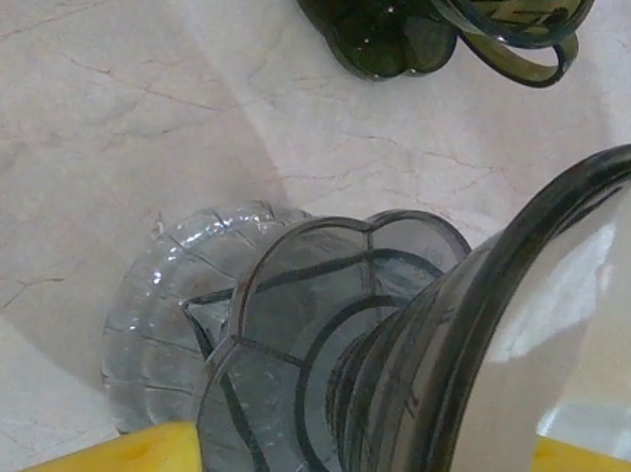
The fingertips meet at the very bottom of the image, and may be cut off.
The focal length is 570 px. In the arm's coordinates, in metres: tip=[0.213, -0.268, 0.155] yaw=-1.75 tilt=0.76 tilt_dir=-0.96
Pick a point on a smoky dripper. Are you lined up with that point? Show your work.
Smoky dripper: at (304, 363)
Going straight down, the gripper lands at: (234, 407)
Gap right in the picture ≈ 0.017 m
Gap up in the picture ≈ 0.007 m
Picture right, in the arm's axes = (cos(yaw), sin(yaw)) = (cos(-1.75), sin(-1.75)) = (-0.178, -0.984)
Picture up, in the arm's axes = (-sin(yaw), cos(yaw)) = (0.984, -0.178)
Move = gap right * picture right + gap up * picture up = 0.017 * (-0.178, -0.984) + 0.007 * (0.984, -0.178) = (0.004, -0.018) m
Goal = tip + move = (0.213, -0.268) + (0.004, -0.018) = (0.217, -0.286) m
Length of the move = sqrt(0.004^2 + (-0.018)^2) = 0.018 m
Lined up (within 0.02 m)? 0.018 < 0.02, so yes
